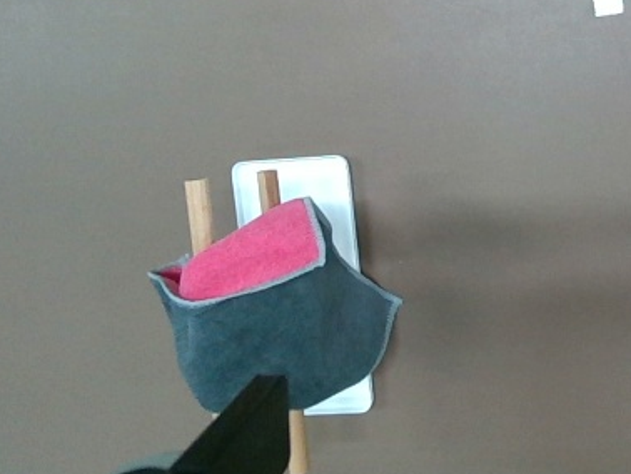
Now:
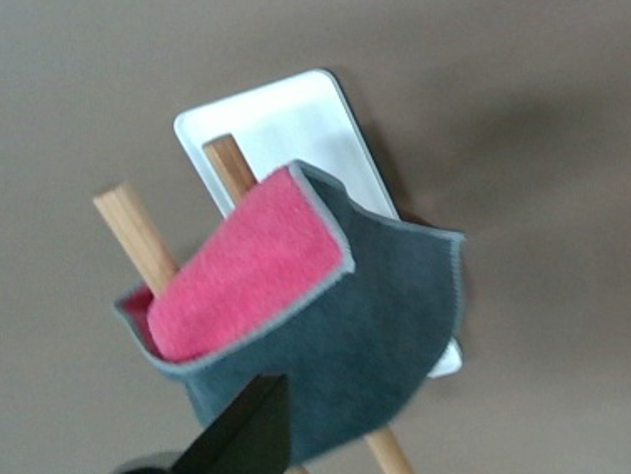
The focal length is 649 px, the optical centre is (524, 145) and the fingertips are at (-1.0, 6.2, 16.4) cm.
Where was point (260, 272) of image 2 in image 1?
[265, 255]
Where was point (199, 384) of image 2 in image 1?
[195, 325]
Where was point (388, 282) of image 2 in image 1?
[338, 310]
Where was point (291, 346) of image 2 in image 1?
[263, 318]
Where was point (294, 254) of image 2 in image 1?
[290, 248]
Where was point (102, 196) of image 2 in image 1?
[191, 181]
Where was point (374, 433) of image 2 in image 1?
[294, 412]
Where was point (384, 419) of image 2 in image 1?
[304, 404]
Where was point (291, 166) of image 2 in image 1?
[305, 199]
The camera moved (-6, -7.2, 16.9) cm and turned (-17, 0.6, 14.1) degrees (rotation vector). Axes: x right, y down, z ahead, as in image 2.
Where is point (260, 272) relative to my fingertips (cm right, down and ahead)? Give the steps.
Match in image 1: (265, 255)
Lens distortion: small
Corrected for the turn = (265, 255) rotated by (17, -0.6, -14.1) degrees = (273, 123)
Disparity in y = 123 − 272 = -149 px
Pixels from centre = 123 − 145 = -22 px
Depth = (focal length × move down − pixels from centre × move ahead) / disparity = (649 × (-7.2) − (-22) × 16.9) / (-149) = (-4672.8 − (-371.8)) / (-149) = -4301 / (-149) = 28.9 cm
Right of the camera = (x − centre x) × depth / focal length = (260 − 524) × 28.9 / 649 = -11.8 cm
Down from the camera = (y − centre y) × depth / focal length = (272 − 145) × 28.9 / 649 = 5.7 cm
Offset = (right, down, depth) − fingertips = (-11.8, 5.7, 28.9) − (-1.0, 6.2, 16.4) = (-10.8, -0.5, 12.5) cm
Would closing now pinch that exact spot? no
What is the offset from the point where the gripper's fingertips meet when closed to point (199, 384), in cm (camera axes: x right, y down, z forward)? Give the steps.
Match in image 1: (195, 325)
Lens distortion: small
Corrected for the turn = (195, 325) rotated by (17, -0.6, -14.1) degrees = (232, 201)
Disparity in y = 201 − 384 = -183 px
Pixels from centre = 201 − 145 = 56 px
Depth = (focal length × move down − pixels from centre × move ahead) / disparity = (649 × (-7.2) − 56 × 16.9) / (-183) = (-4672.8 − 946.4) / (-183) = -5619.2 / (-183) = 30.7 cm
Right of the camera ≈ -15.5 cm
Down from the camera ≈ 11.4 cm
Offset = (right, down, depth) − fingertips = (-15.5, 11.4, 30.7) − (-1.0, 6.2, 16.4) = (-14.5, 5.2, 14.3) cm
Would closing now pinch that exact spot? no
